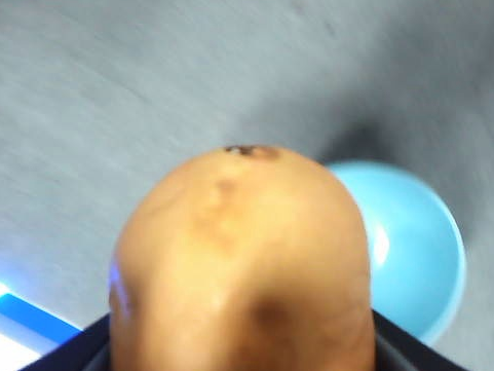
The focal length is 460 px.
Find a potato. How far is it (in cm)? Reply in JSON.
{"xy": [242, 303], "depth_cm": 7.7}
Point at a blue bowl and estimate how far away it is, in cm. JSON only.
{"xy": [412, 246], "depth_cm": 29.2}
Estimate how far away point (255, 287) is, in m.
0.078
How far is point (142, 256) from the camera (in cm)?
8.4
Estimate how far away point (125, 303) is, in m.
0.085
